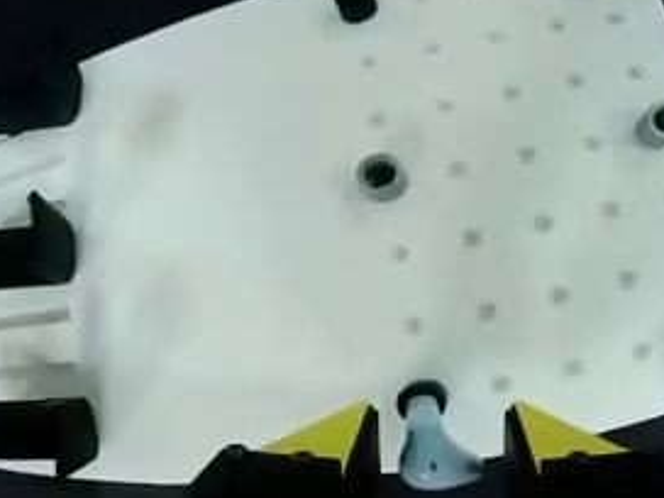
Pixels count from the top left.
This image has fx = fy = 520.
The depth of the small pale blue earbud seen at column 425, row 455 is 100 millimetres.
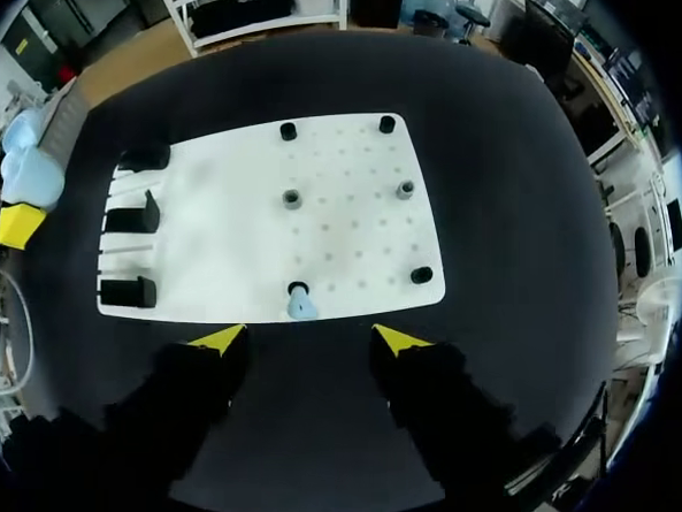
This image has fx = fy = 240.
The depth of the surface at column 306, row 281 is 157 millimetres.
